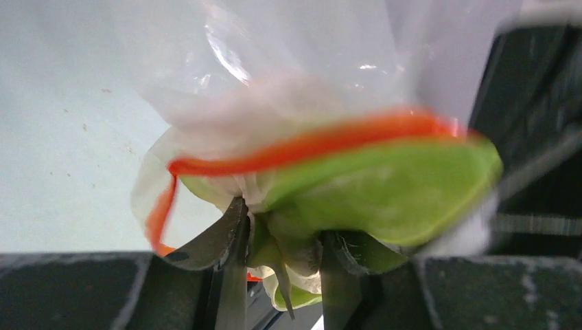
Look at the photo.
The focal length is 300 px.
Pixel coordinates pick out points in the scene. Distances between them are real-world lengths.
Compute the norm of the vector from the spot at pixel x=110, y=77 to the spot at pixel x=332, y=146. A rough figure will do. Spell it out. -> twenty-six centimetres
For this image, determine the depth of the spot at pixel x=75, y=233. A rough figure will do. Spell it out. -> twenty-four centimetres
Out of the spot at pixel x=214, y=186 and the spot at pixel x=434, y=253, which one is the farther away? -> the spot at pixel x=214, y=186
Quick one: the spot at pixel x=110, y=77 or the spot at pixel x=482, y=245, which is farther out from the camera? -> the spot at pixel x=110, y=77
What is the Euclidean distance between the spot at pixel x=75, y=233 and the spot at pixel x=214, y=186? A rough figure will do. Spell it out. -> nineteen centimetres
